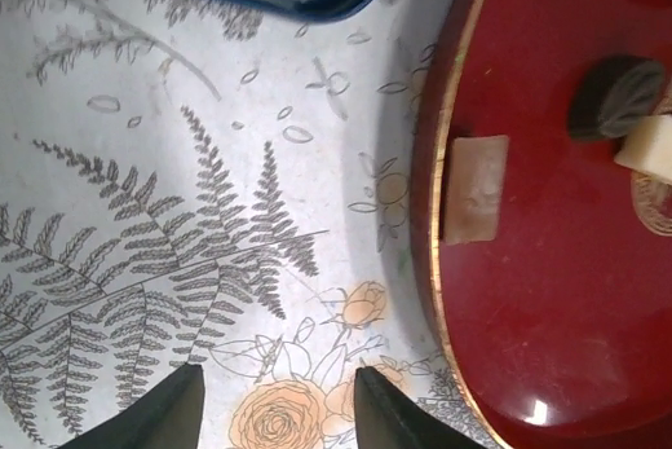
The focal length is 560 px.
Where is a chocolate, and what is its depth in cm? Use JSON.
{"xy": [617, 95], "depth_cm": 19.7}
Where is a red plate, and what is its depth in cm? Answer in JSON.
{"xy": [632, 321], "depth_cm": 26.3}
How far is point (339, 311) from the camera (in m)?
0.208
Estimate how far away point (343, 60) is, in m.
0.176
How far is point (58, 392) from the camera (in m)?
0.181
